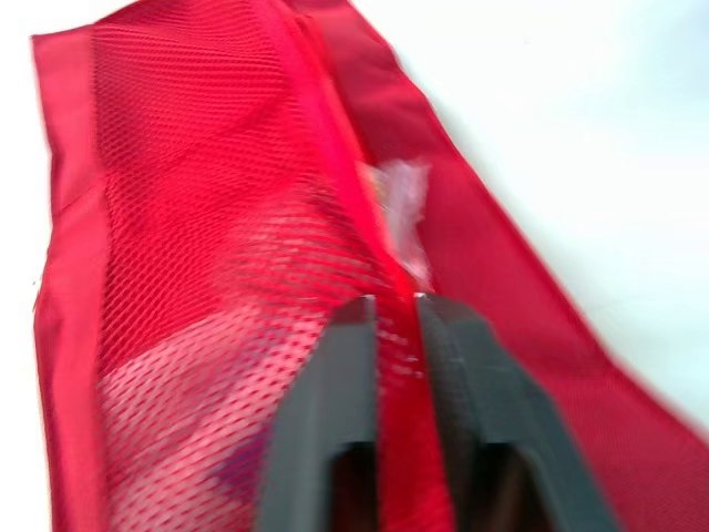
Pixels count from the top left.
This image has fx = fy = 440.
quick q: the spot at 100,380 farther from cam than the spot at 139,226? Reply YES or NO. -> NO
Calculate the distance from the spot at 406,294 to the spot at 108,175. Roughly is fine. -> approx. 15 cm
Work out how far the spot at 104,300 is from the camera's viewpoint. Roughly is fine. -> approx. 16 cm
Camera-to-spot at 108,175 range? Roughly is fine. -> approx. 19 cm
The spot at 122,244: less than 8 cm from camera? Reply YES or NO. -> NO
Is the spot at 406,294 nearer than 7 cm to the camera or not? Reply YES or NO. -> NO
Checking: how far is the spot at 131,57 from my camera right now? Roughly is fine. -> approx. 22 cm
